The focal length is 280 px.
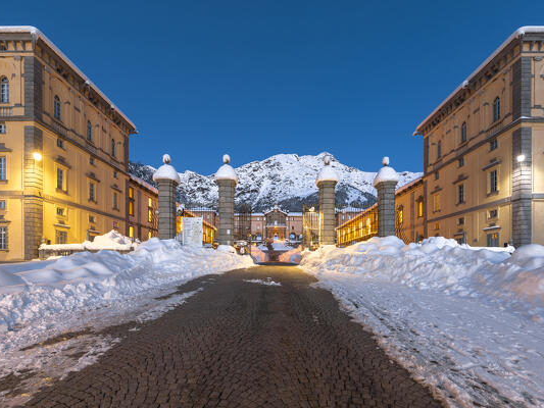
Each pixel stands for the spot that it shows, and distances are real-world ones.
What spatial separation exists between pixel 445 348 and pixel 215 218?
2936 inches

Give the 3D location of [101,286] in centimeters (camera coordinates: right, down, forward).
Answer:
(-429, 207, 727)

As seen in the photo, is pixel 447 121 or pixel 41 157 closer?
pixel 41 157

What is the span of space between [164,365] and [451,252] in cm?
982

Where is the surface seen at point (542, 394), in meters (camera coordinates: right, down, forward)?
(2.47, 1.74, 2.54)

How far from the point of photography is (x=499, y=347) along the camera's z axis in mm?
3594

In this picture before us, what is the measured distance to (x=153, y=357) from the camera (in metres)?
3.36

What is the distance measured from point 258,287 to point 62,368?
5.83 m

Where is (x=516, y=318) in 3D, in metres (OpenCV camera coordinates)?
(4.24, 1.99, 4.81)

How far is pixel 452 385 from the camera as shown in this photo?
2675 mm

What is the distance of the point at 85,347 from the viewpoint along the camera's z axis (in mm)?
3695

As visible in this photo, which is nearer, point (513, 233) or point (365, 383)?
point (365, 383)

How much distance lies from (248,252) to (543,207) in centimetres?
2105

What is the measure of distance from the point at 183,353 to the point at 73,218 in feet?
84.2

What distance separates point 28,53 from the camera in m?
20.2

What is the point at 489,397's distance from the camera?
250 centimetres

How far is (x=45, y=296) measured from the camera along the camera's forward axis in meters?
5.82

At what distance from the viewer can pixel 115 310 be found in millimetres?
5558

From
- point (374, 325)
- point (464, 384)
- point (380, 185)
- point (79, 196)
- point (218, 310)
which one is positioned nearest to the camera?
point (464, 384)

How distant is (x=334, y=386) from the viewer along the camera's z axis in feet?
8.95

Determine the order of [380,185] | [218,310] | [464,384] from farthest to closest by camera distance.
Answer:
[380,185], [218,310], [464,384]

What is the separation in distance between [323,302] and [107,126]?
32369 mm

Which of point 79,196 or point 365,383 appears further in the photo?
point 79,196
